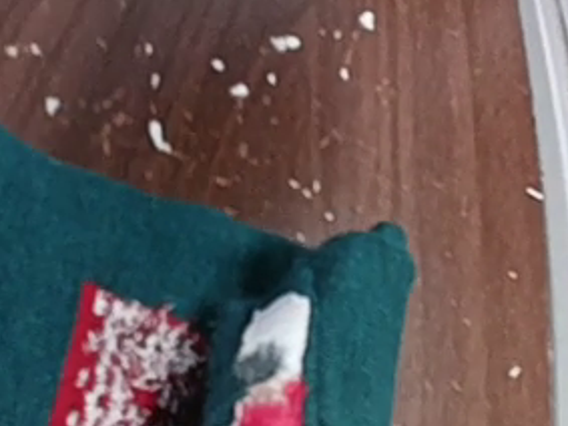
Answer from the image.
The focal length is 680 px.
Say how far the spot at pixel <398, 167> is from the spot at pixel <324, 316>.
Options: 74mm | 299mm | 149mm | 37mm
74mm

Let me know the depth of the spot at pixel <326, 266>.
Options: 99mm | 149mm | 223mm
99mm

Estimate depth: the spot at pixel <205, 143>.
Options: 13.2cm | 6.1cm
13.2cm

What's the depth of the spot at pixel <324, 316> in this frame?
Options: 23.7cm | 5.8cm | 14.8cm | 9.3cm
9.3cm

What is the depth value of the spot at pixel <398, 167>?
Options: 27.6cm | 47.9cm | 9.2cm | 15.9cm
15.9cm

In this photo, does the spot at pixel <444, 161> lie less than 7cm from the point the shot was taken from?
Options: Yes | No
No

